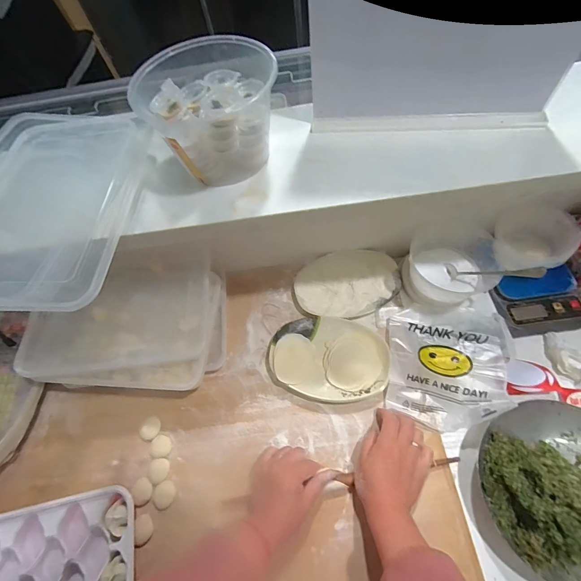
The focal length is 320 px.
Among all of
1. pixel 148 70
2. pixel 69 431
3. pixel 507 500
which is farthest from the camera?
pixel 69 431

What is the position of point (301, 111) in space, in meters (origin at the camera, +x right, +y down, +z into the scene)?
(0.017, -0.283, 0.509)

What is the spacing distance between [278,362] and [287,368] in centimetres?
1.9

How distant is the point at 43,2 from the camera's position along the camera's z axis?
1.22 meters

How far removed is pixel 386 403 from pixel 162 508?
374 millimetres

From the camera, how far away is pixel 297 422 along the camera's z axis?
1.698ft

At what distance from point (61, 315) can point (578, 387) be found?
0.86m

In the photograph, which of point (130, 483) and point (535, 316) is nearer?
point (130, 483)

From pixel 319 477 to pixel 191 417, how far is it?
234 millimetres

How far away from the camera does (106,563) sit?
1.459ft

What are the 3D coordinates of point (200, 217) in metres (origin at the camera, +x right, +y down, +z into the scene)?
(-0.113, -0.092, 0.403)

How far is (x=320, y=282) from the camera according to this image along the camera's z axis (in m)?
0.62

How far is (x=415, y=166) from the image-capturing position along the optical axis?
40.9cm

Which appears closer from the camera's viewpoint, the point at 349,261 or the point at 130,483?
the point at 130,483

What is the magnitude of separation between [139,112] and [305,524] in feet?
1.90

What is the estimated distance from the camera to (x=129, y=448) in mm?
533

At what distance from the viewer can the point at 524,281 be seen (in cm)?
57.7

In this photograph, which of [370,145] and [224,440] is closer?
[370,145]

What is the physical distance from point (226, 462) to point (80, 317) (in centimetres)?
34.5

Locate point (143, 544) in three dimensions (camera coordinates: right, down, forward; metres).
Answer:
(-0.208, 0.360, 0.455)

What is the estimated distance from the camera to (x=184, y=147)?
14.59 inches

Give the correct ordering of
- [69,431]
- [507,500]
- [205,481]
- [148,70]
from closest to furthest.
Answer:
1. [148,70]
2. [507,500]
3. [205,481]
4. [69,431]

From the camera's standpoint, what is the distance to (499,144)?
0.41 meters
